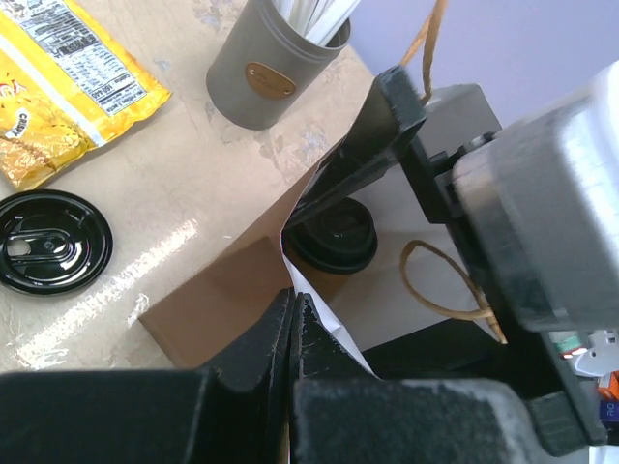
closest to cam between point (317, 111) and point (287, 61)? Answer: Point (287, 61)
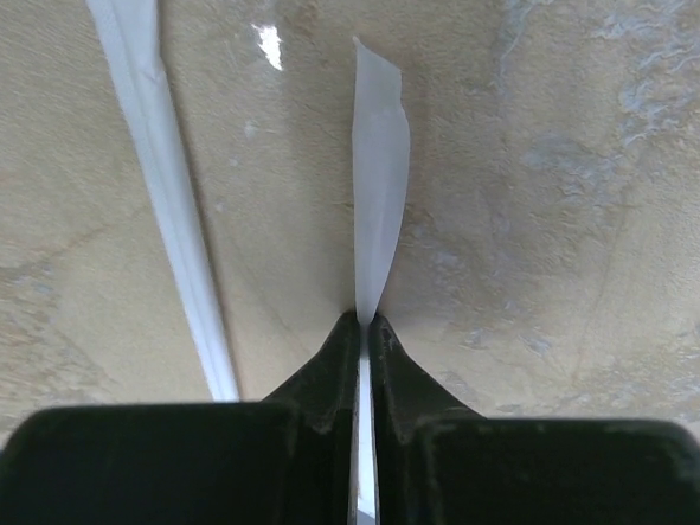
closest to cam between point (173, 333) and point (506, 461)? Answer: Point (506, 461)
